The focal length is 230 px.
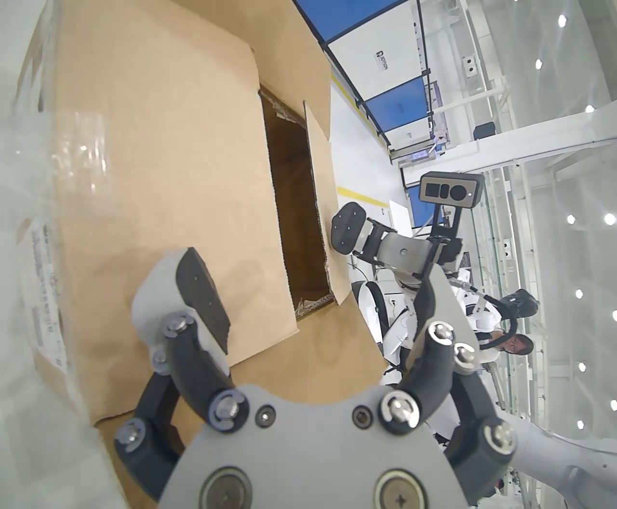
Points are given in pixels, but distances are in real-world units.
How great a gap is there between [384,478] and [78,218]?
0.142 meters

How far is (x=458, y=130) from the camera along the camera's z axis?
5.277 m

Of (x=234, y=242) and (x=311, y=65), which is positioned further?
(x=311, y=65)

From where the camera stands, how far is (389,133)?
4812mm

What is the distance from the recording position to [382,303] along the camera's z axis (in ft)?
6.890

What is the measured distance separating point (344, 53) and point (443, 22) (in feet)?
12.878

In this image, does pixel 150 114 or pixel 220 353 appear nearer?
pixel 220 353

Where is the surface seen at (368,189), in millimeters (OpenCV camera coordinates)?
(877, -1049, 3720)

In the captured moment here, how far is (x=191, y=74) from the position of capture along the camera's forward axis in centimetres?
14.8

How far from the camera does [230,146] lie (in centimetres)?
17.1

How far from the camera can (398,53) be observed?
275.9cm

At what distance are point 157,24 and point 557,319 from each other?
782.8 cm

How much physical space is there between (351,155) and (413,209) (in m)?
3.991

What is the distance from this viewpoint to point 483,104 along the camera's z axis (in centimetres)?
486.0

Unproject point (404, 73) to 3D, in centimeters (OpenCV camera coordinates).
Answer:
(126.0, -255.7, 312.8)

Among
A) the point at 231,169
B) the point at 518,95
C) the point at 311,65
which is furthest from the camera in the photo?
the point at 518,95

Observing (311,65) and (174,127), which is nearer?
(174,127)

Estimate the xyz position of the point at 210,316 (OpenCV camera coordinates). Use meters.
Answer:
(-0.042, 0.025, 0.092)

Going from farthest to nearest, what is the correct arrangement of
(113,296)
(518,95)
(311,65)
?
1. (518,95)
2. (311,65)
3. (113,296)

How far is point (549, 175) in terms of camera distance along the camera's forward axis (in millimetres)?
4922

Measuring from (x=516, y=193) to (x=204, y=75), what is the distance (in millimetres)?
7319

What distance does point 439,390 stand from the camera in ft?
0.214

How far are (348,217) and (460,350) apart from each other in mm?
193
